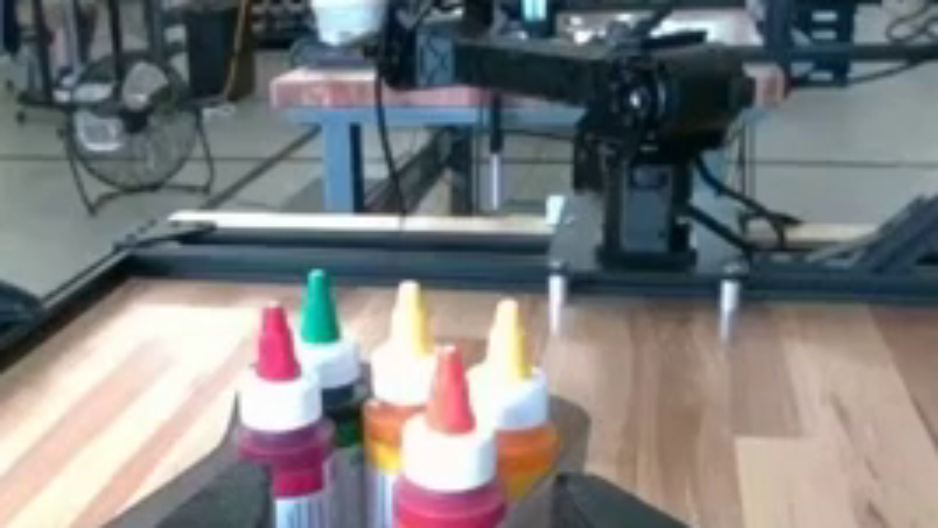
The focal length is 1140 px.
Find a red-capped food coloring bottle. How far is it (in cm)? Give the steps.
Pixel: (449, 498)
Endpoints: (397, 489), (502, 489)
Size in pixels = 502 - 397 = 105 px
Physical size ~ 3.2 cm
Depth = focal length * physical size / size in pixels = 1140 * 3.2 / 105 = 34.7 cm
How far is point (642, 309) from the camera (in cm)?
70.8
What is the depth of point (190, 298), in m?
0.77
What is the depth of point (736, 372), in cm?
60.9
